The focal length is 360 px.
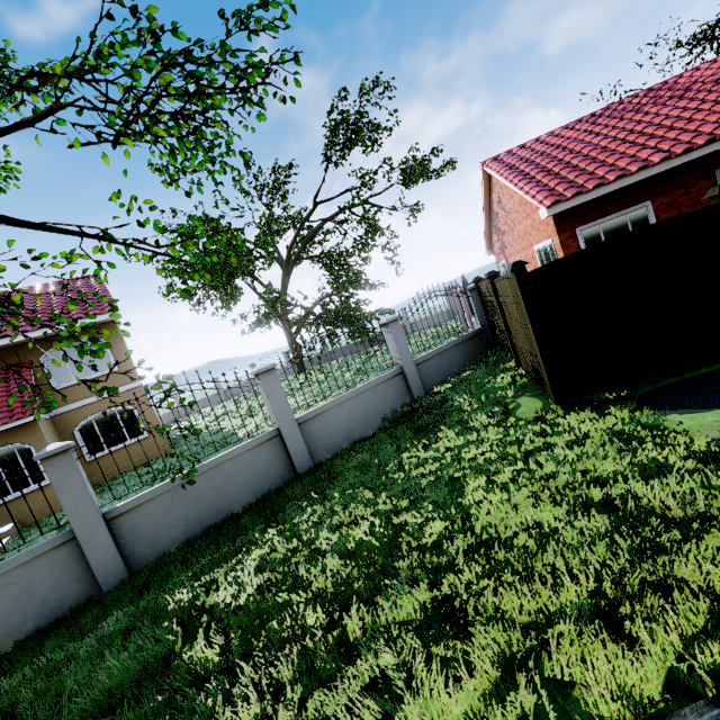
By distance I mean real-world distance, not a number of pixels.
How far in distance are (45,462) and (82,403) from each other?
408 inches

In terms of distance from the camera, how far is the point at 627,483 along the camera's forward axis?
4070mm

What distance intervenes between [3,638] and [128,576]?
64.1 inches

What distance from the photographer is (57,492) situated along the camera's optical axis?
5.71 meters

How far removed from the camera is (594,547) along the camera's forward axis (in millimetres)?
3359

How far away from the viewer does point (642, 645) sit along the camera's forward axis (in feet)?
7.84

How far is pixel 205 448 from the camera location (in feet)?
43.2

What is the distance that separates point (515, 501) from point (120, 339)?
16190 millimetres

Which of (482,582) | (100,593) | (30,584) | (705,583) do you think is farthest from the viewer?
(100,593)

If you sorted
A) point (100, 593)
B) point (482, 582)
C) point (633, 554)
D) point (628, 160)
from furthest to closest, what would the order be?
point (628, 160), point (100, 593), point (482, 582), point (633, 554)

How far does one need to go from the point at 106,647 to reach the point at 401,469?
4.53 m

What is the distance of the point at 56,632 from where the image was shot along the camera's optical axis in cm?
518

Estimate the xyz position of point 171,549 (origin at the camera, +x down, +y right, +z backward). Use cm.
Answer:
(345, -342, -654)

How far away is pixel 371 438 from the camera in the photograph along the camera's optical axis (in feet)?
28.6

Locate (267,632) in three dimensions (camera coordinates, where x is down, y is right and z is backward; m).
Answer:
(2.92, -0.99, -3.85)

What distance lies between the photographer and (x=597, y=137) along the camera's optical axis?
1198 cm

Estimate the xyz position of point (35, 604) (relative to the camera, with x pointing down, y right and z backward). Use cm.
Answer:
(376, -499, -554)

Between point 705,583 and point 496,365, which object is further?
point 496,365

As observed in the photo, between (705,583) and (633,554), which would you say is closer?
(705,583)

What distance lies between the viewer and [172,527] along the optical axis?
259 inches

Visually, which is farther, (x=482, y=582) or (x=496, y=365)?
(x=496, y=365)

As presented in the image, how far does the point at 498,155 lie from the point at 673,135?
6.12 m

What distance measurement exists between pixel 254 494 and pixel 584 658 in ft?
20.3
